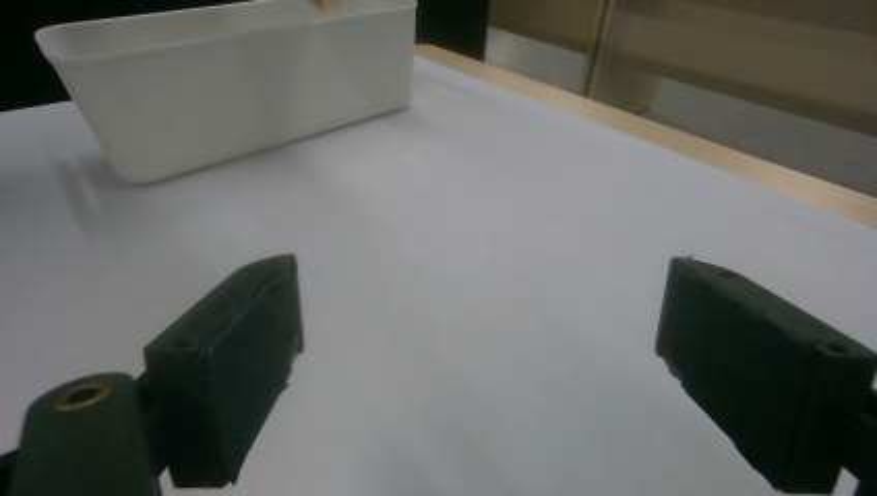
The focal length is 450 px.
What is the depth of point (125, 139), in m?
0.314
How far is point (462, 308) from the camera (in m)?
0.248
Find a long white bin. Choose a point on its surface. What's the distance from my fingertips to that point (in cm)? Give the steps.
Where the fingertips would meet: pixel (473, 282), depth ≈ 11.2 cm
Long white bin: pixel (201, 85), depth ≈ 32.5 cm
Forward = object depth - fingertip depth = 32.5 - 11.2 = 21.3 cm
Right of the fingertips ≈ -18.0 cm
Down from the fingertips ≈ -12.8 cm
Total distance = √(forward² + right² + down²) = √(21.3² + (-18.0)² + (-12.8)²) = 30.7 cm
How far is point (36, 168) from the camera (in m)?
0.356
